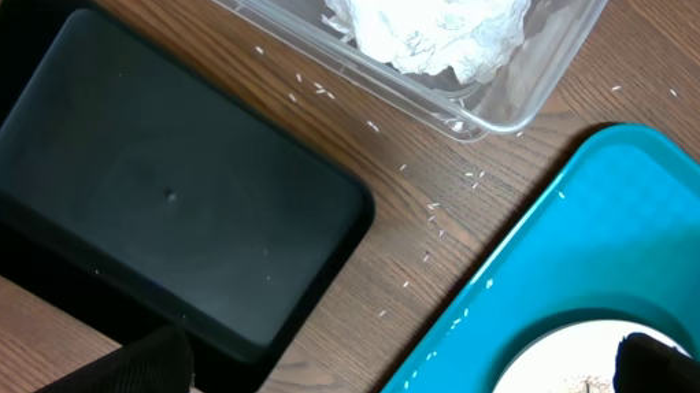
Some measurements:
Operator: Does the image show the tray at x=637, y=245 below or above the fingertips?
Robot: above
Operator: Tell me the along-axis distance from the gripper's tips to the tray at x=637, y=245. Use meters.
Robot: 0.229
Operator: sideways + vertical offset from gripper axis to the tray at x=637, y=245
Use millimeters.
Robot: 186 to the right, 122 down
